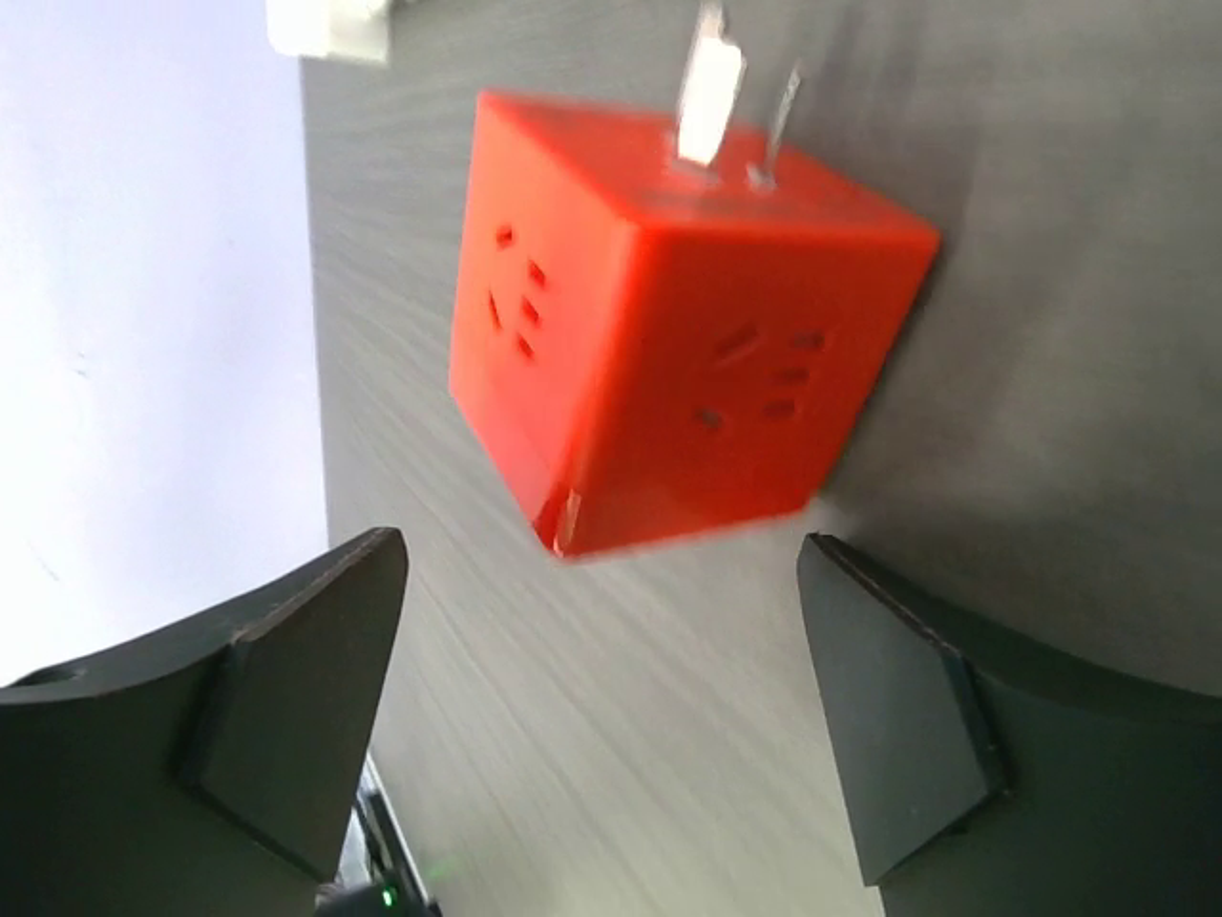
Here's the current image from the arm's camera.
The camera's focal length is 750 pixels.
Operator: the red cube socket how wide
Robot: 8 centimeters
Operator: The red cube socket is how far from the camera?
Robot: 10 centimeters
